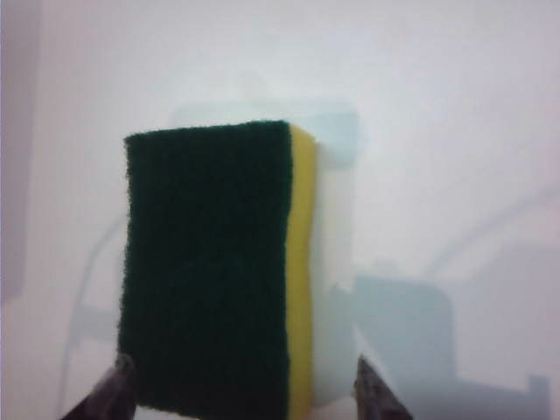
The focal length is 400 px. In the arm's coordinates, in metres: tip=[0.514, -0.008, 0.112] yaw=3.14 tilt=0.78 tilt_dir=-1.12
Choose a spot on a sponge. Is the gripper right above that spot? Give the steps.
Sponge: at (214, 325)
Spot straight below the gripper: (331, 325)
Gap right in the picture ≈ -0.035 m
Gap up in the picture ≈ 0.001 m
Picture right, in the arm's axes = (cos(yaw), sin(yaw)) = (cos(3.14), sin(3.14)) = (-1.000, 0.002)
Picture up, in the arm's axes = (-sin(yaw), cos(yaw)) = (-0.002, -1.000)
Move = gap right × picture right + gap up × picture up = -0.035 × (-1.000, 0.002) + 0.001 × (-0.002, -1.000) = (0.035, -0.001) m
Goal = tip + move = (0.514, -0.008) + (0.035, -0.001) = (0.549, -0.009) m
Length of the move = √(0.035² + (-0.001)²) = 0.035 m
Lined up (within 0.02 m)? 0.035 ≥ 0.02, so no
